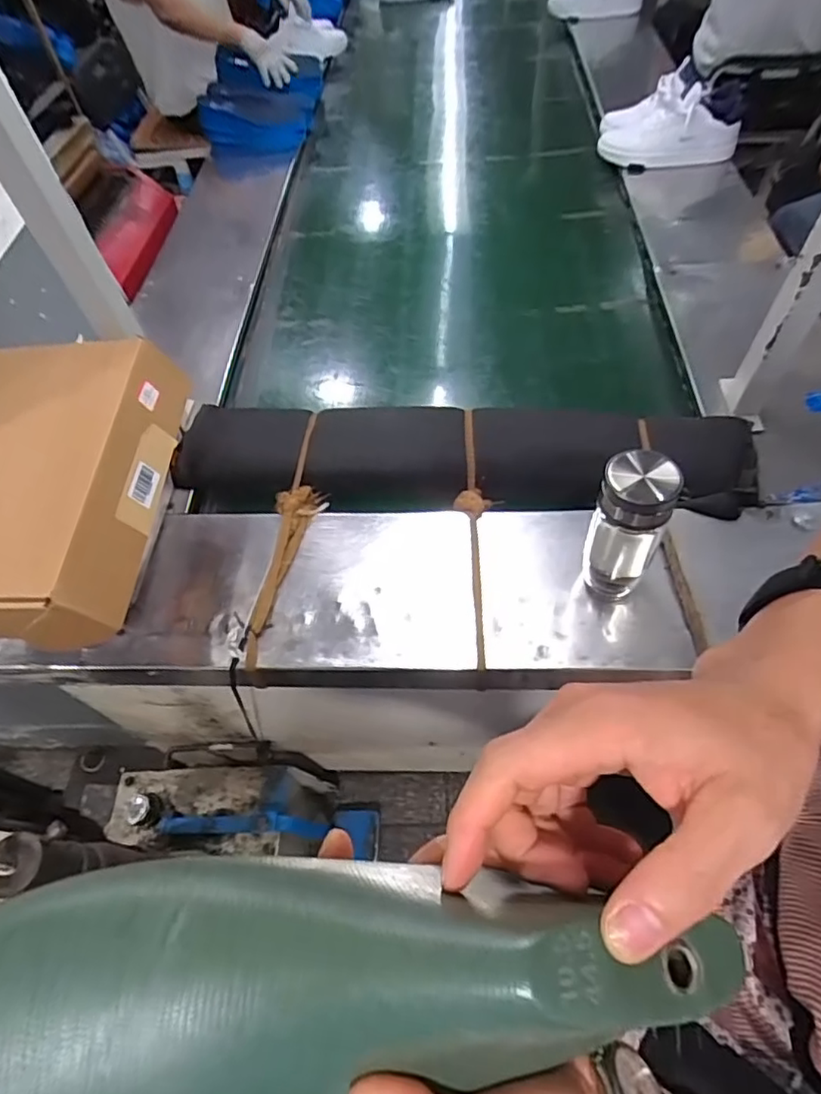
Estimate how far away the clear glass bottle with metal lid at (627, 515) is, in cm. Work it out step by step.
Edge pixels: (653, 450), (604, 599)
Real span ≈ 17.9 cm
Span in pixels = √((653 - 604)² + (599 - 450)²) = 157 px
Focal length ≈ 590 px
Depth = focal length × real span / span in pixels = 590 × 17.9 / 157 = 67.3 cm
